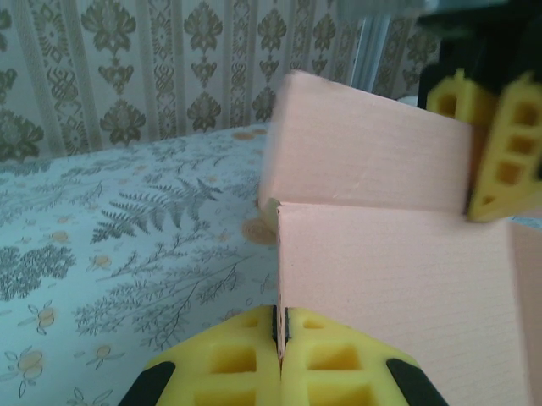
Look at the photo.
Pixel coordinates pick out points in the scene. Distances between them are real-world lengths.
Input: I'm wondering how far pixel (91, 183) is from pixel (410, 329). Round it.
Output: 39 cm
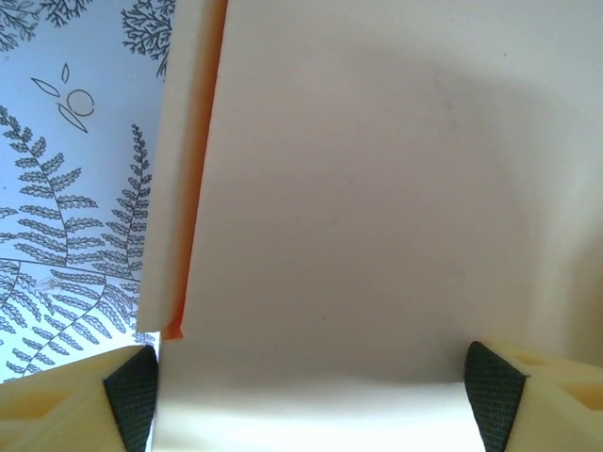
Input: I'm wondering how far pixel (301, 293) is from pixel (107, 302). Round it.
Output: 7 cm
